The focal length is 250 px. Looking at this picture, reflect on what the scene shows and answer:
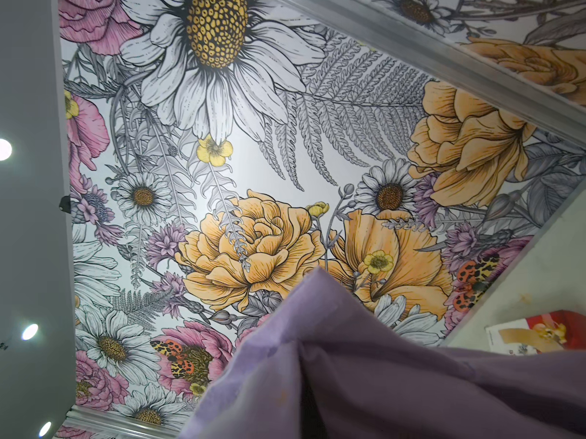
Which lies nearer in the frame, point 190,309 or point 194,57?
point 194,57

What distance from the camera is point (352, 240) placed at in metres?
0.538

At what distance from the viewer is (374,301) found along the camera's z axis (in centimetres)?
59.8

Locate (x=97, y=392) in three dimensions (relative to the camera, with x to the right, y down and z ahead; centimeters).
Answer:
(-64.2, 52.9, 76.1)

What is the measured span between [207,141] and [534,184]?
62.5cm

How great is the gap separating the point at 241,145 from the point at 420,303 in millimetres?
534

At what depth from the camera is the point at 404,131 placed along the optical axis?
1.485 ft

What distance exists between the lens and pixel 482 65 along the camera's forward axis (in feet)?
1.262

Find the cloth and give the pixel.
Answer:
(397, 379)

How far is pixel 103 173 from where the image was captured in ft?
1.651

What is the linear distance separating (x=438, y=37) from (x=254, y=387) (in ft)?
1.554

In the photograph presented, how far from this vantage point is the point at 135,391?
75.8cm

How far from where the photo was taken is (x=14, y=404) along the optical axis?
1719 mm

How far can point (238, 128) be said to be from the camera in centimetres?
45.9

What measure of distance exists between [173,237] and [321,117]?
0.399 metres

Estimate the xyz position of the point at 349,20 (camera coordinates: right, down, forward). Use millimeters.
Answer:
(83, -277, 384)

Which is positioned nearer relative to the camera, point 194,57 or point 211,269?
point 194,57
